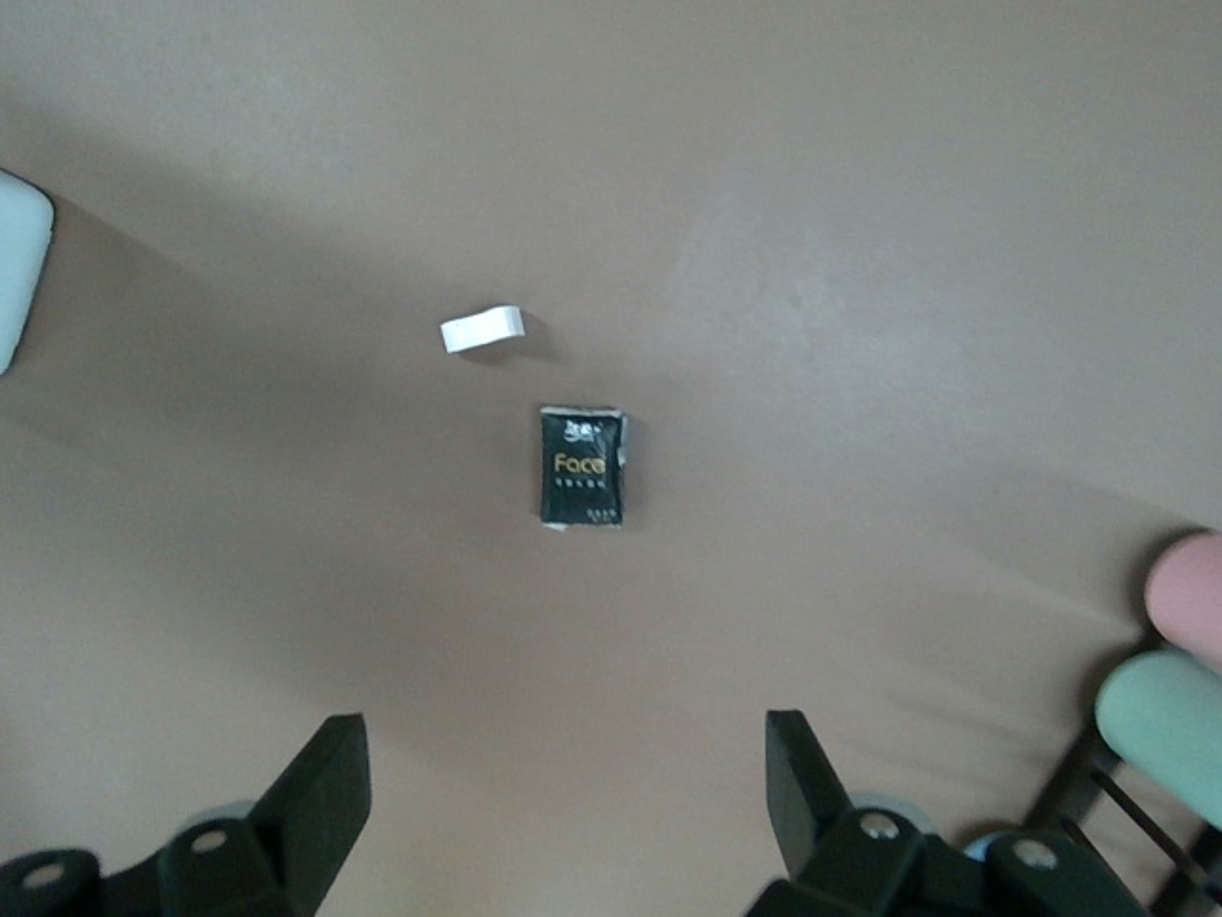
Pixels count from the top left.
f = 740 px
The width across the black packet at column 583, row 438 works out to 5 cm.
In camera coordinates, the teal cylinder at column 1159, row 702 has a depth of 43 cm.
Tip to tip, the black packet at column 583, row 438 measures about 7 cm.
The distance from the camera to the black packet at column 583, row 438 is 46 cm.
